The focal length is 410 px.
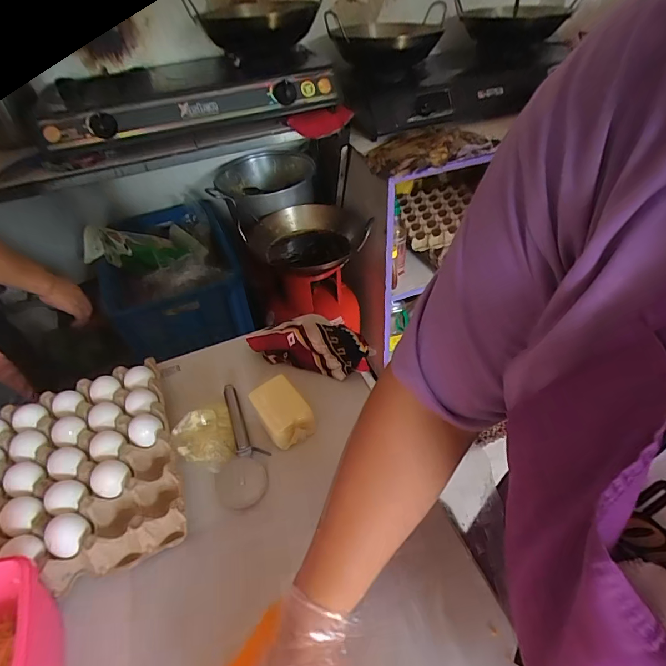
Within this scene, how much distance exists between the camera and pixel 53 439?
1.737ft

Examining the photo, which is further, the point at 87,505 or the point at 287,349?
the point at 287,349

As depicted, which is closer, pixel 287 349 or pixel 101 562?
pixel 101 562

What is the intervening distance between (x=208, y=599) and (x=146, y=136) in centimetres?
90.3

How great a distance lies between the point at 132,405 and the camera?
55.1 centimetres

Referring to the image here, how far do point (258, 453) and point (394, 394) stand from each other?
0.273 meters

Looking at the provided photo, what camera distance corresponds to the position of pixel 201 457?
1.736 feet

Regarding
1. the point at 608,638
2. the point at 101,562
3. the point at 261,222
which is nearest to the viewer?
the point at 608,638

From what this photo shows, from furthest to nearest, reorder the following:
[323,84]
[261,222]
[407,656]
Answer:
[261,222], [323,84], [407,656]

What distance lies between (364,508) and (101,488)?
0.335m

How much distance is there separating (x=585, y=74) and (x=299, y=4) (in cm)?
98.2

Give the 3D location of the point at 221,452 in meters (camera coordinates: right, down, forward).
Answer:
(-0.146, 0.156, 0.536)

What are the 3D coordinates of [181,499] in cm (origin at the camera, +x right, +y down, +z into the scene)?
(-17.2, 19.0, 46.8)

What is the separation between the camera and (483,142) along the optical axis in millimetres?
1092

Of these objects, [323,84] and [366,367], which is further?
[323,84]

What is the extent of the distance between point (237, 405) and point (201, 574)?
0.711 feet

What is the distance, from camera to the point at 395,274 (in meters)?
1.209

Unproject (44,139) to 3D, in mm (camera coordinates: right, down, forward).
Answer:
(-591, -397, 843)

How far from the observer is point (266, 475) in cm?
51.8

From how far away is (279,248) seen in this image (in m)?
1.193

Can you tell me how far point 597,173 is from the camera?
0.555ft

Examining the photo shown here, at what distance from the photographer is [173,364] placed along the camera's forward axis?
664mm

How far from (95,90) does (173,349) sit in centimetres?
69.1
